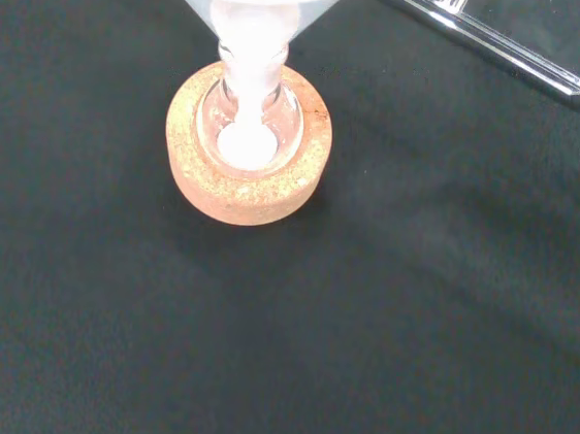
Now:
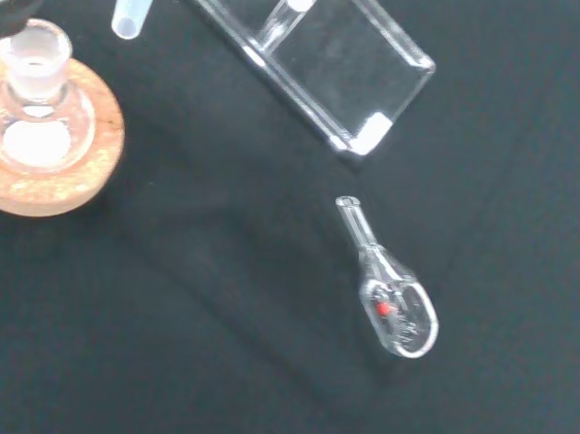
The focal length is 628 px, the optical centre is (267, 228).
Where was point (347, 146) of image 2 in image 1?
[575, 90]
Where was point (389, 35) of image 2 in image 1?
out of view
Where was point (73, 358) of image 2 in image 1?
[327, 363]
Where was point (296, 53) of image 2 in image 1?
[491, 3]
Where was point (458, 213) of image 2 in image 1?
out of view
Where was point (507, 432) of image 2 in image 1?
out of view
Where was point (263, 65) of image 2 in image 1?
[455, 26]
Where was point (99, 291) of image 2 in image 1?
[337, 290]
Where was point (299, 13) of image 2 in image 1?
out of view
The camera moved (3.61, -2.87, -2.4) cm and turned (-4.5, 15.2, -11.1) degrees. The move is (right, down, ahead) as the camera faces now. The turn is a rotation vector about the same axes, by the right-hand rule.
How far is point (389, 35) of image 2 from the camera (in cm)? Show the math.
Same point in image 1: out of view, so can't triangulate
Depth ≈ 44.4 cm
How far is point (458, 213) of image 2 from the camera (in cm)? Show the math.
Same point in image 1: out of view, so can't triangulate
Depth ≈ 43.7 cm
